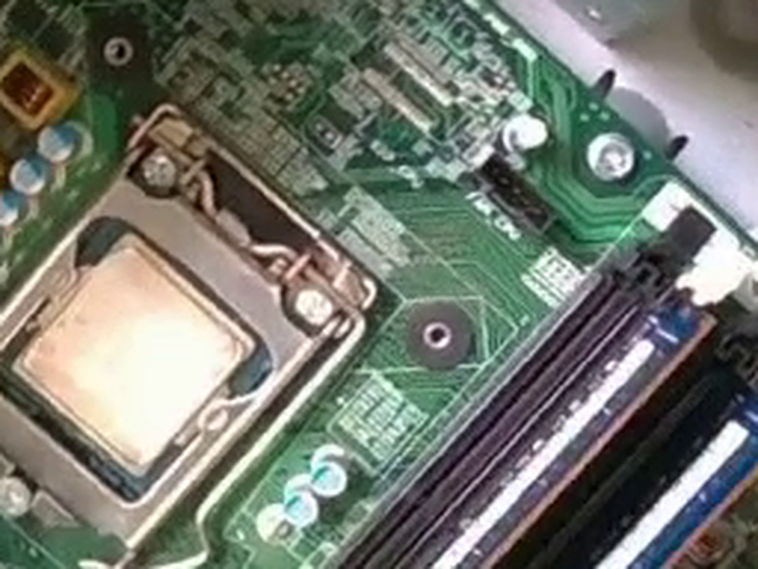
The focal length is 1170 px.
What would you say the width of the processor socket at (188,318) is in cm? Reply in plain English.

6.7 centimeters

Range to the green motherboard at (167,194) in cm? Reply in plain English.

I'd say 20.5 centimeters.

